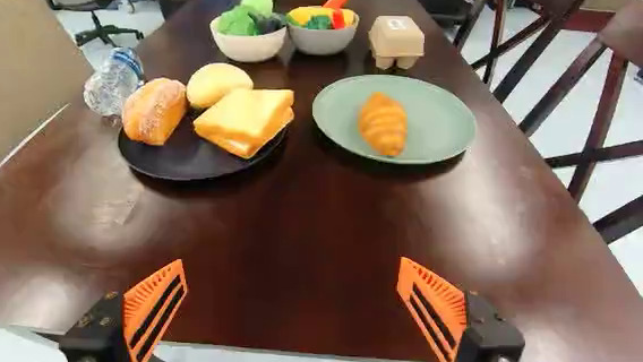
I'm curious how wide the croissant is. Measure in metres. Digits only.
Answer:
0.068
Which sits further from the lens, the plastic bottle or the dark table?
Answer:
plastic bottle
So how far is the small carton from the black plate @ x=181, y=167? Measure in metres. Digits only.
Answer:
0.480
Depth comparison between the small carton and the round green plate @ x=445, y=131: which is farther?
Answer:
small carton
